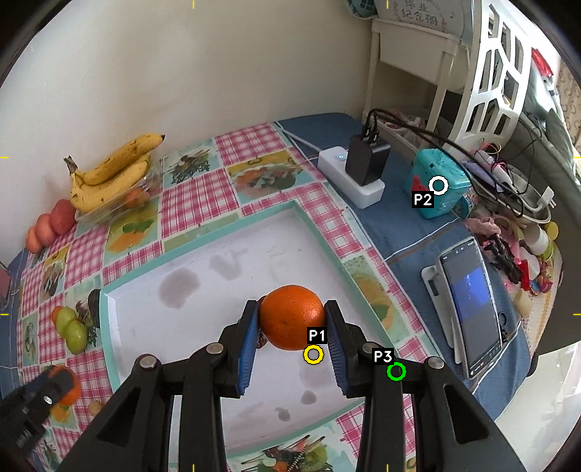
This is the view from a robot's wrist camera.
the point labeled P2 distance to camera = 24.2 centimetres
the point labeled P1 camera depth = 20.4 centimetres
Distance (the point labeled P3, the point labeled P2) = 27.5 centimetres
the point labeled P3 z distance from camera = 6.1 centimetres
